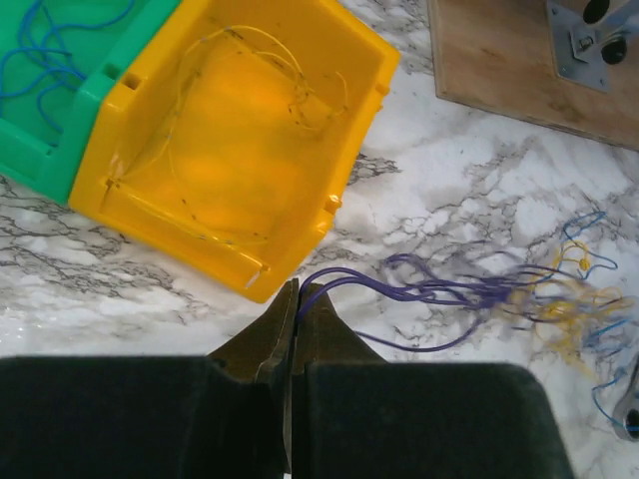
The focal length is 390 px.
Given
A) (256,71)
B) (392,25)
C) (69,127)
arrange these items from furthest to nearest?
1. (392,25)
2. (256,71)
3. (69,127)

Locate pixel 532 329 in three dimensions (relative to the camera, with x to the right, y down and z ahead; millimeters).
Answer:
(203, 83, 374)

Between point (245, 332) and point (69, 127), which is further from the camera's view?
point (69, 127)

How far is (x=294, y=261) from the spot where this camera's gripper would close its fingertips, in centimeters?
7.1

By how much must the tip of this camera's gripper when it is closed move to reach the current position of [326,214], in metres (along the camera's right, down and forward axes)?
(0.009, -0.035, 0.063)

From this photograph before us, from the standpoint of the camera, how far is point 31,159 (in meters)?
0.188

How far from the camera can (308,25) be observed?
24.5 cm

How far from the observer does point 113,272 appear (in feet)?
0.760

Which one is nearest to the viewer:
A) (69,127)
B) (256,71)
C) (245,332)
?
(245,332)

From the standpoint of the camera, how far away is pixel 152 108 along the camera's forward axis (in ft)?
0.682

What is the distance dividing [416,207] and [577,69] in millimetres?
309

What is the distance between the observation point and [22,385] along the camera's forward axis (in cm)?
3.2

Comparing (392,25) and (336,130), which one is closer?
(336,130)

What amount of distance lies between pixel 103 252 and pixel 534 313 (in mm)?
374

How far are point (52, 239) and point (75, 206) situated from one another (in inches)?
1.54

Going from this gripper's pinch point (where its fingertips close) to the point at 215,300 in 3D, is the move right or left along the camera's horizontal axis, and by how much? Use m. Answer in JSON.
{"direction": "left", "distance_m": 0.063}

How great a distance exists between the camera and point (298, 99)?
0.301 m

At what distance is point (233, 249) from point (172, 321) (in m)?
0.065

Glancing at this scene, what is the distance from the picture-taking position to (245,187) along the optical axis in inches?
10.75

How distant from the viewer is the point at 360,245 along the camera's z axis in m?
0.308

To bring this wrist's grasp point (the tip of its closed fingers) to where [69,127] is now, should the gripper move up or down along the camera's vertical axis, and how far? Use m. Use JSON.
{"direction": "up", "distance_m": 0.073}

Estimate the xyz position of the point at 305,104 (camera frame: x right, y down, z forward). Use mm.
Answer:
(-13, -108, 302)

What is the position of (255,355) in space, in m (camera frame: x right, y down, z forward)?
(-0.014, 0.023, 0.079)

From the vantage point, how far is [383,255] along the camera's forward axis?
315mm

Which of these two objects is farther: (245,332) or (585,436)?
(585,436)

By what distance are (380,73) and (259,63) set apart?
0.100 meters

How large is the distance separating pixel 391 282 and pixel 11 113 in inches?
10.75
